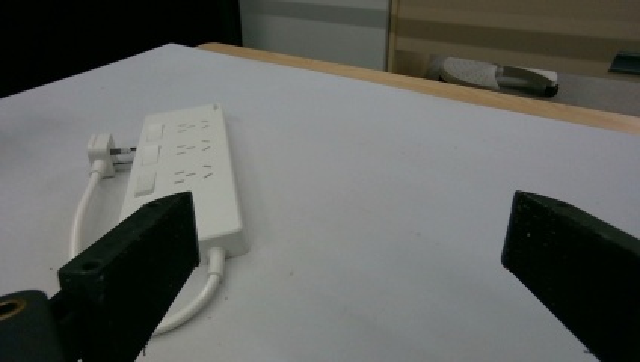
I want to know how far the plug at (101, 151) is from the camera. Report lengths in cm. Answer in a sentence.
The image puts the plug at (101, 151) at a depth of 29.7 cm.
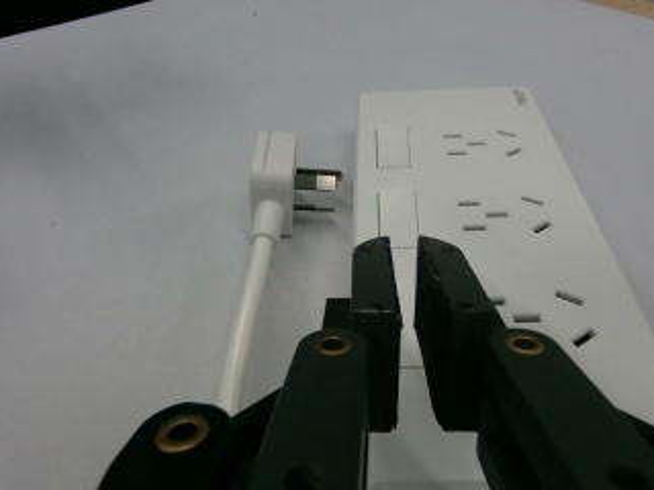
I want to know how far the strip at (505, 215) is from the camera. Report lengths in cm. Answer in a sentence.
The image puts the strip at (505, 215) at a depth of 15.2 cm.
